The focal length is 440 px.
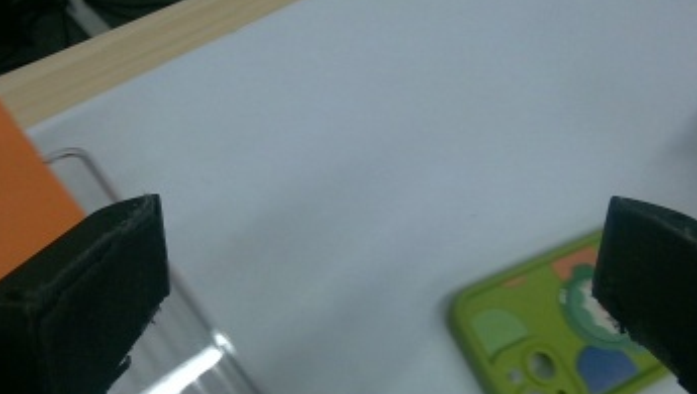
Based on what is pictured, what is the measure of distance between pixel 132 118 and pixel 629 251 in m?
0.30

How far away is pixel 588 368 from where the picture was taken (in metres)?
0.21

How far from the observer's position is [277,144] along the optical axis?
0.29 meters

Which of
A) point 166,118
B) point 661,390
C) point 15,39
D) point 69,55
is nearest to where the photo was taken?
point 661,390

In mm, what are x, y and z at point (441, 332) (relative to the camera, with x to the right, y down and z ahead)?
(47, 69, 227)

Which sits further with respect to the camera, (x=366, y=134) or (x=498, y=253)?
(x=366, y=134)

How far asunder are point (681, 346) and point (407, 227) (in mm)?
189

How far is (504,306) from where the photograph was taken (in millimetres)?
225

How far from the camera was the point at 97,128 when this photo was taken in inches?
11.30

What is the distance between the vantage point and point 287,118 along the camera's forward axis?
0.994 ft

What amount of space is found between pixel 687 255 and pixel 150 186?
0.26m

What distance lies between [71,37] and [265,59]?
1352 millimetres

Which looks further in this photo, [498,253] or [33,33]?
[33,33]

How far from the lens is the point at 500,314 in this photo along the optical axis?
222mm

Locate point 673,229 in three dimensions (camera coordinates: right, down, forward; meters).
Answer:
(0.053, 0.005, 0.072)

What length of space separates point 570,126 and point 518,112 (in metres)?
0.04

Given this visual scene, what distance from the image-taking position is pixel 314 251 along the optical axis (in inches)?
9.74

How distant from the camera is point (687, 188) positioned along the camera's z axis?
0.954 feet

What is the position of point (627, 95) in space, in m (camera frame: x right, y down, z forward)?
(0.217, -0.079, 0.340)

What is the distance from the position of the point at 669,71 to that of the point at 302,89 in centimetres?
30.3

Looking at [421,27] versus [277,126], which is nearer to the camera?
[277,126]

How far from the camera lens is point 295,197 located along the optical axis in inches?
10.51

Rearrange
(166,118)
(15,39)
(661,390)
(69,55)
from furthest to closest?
(15,39)
(69,55)
(166,118)
(661,390)
